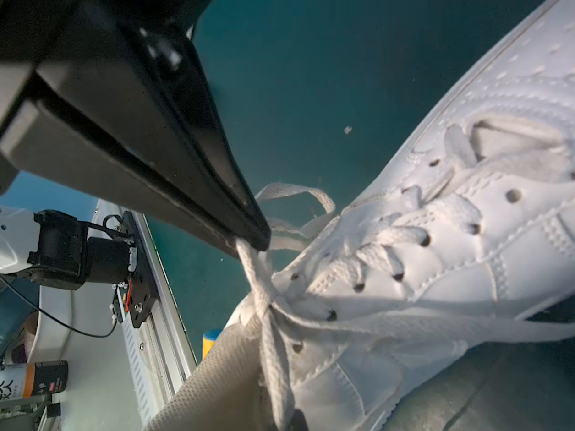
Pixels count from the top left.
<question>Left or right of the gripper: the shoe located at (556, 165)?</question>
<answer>right</answer>
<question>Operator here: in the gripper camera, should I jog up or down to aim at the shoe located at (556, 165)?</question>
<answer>up</answer>
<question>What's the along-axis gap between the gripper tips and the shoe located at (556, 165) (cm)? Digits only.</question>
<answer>2.2</answer>
